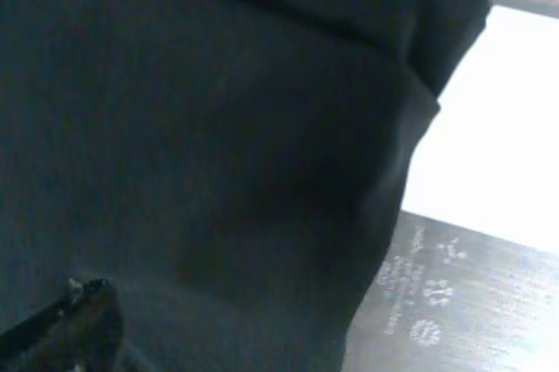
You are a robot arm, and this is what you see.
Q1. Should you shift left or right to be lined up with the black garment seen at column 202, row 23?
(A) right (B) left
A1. (B)

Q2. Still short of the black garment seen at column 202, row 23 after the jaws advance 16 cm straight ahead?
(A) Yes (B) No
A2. (B)

